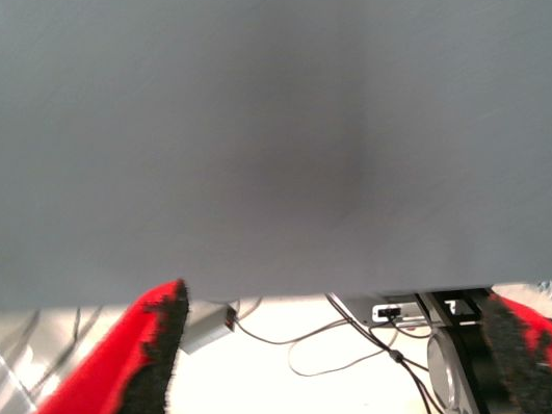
The spot at column 147, row 25 lies at roughly 18.2 cm from the camera.
Between the spot at column 321, row 62 and the spot at column 132, row 383, the object deeper in the scene is the spot at column 321, row 62.
The extra depth of the spot at column 228, row 286 over the spot at column 363, row 74 is 7.0 cm.
The estimated depth of the spot at column 169, row 2 from the camera is 17.6 cm.
The spot at column 363, row 74 and the spot at column 169, row 2 sit about 9.2 cm from each other.
The distance separating the spot at column 336, row 15 and the spot at column 228, row 286 is roughly 16.9 cm.
The camera sees the spot at column 336, row 15 at a depth of 17.7 cm.
A string stretched from the spot at column 321, row 62 to the spot at column 147, row 25 would measure 8.0 cm.
